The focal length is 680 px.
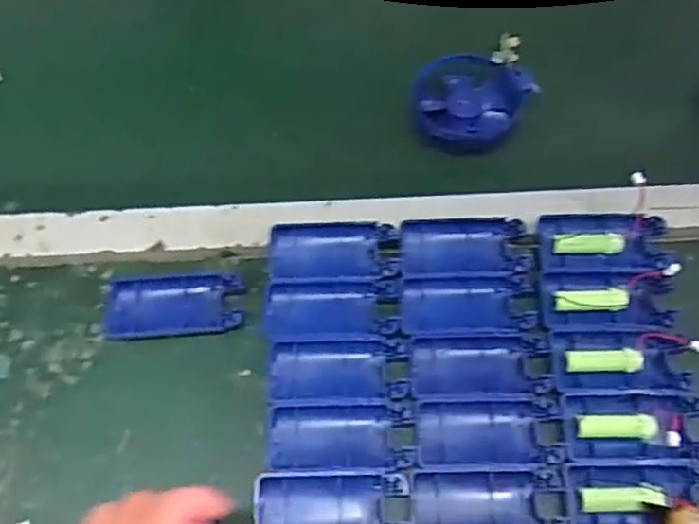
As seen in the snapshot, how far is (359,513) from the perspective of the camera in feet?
1.406

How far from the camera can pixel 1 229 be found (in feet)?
1.713

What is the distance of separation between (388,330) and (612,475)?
0.557 ft

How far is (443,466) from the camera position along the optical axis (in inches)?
16.89

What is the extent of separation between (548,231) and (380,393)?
0.179m

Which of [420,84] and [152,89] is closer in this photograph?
[420,84]

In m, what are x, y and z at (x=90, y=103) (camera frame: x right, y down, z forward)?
(-0.282, -0.173, 0.739)

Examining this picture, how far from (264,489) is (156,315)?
0.147 metres

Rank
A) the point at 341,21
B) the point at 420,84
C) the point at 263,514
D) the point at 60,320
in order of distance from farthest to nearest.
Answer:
1. the point at 341,21
2. the point at 420,84
3. the point at 60,320
4. the point at 263,514

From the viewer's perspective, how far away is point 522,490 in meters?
0.430

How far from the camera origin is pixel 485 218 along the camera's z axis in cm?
50.7

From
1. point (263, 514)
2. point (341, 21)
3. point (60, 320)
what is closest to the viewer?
point (263, 514)

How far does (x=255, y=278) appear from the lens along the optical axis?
0.503m

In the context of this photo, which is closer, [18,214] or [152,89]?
[18,214]

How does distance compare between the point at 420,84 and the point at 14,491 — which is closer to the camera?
the point at 14,491

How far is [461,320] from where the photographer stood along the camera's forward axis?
18.89 inches

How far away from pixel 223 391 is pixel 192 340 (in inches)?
1.67

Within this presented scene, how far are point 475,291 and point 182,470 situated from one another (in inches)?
9.36

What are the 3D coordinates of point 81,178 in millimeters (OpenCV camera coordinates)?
(-289, -91, 734)

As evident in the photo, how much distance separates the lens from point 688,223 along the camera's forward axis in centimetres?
51.6

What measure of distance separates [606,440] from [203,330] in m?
0.282

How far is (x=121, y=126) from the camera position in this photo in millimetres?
743

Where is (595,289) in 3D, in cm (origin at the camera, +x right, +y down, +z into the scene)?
(17.7, 2.0, 49.1)
